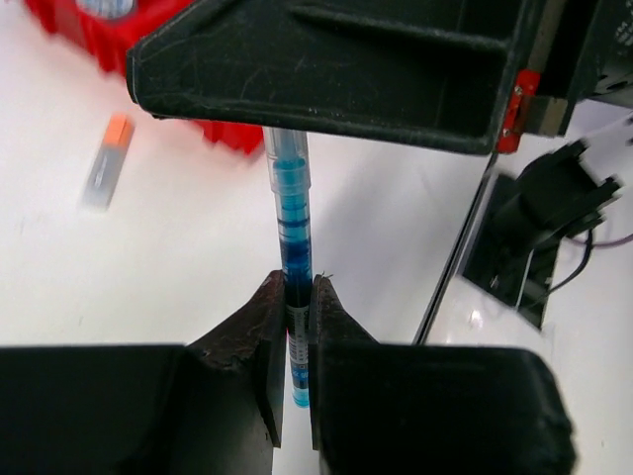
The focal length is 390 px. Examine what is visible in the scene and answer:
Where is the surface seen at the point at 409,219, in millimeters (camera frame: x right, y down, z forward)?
(118, -28, 491)

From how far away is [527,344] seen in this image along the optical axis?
443 mm

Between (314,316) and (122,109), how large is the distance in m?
0.47

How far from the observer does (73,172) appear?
0.41 meters

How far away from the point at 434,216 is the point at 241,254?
0.25 meters

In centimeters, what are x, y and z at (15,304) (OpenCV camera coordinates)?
(-26.6, 5.6, 33.9)

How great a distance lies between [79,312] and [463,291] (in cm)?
40.0

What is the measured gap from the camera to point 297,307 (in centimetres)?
12.9

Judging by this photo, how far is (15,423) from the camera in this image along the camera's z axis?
0.101ft

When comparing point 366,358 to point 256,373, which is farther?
point 256,373

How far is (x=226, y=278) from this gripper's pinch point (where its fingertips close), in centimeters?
26.3

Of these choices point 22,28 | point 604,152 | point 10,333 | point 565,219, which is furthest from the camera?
point 604,152

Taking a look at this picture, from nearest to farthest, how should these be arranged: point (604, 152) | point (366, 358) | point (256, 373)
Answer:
point (366, 358) < point (256, 373) < point (604, 152)

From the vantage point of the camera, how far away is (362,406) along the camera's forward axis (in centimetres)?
3.1

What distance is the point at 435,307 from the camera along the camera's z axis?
43.9 cm

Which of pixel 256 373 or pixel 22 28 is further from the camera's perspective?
pixel 22 28

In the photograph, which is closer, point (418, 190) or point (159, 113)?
point (159, 113)

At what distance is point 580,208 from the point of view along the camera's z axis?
1.237ft

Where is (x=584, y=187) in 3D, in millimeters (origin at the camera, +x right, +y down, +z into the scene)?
(262, -52, 376)

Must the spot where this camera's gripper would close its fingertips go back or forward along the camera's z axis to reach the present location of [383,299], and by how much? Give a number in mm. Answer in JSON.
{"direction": "forward", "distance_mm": 279}

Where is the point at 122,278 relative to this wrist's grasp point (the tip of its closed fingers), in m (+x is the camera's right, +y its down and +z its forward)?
(-0.181, 0.019, 0.222)

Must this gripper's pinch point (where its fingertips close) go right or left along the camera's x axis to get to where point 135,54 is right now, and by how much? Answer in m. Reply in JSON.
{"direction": "left", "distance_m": 0.032}

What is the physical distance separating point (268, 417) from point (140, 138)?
0.46 meters

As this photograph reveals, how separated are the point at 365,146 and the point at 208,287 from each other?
11.27 inches

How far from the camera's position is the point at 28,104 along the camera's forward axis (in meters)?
0.44

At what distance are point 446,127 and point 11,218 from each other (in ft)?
1.41

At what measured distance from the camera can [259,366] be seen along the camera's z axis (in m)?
0.07
